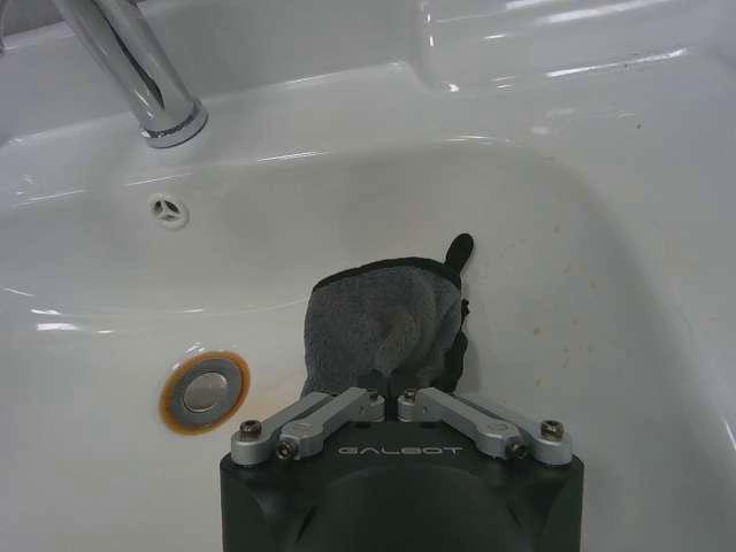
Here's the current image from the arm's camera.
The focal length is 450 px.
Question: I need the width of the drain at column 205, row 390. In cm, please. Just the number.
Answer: 6.9

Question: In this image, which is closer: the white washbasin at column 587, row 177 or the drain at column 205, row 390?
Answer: white washbasin

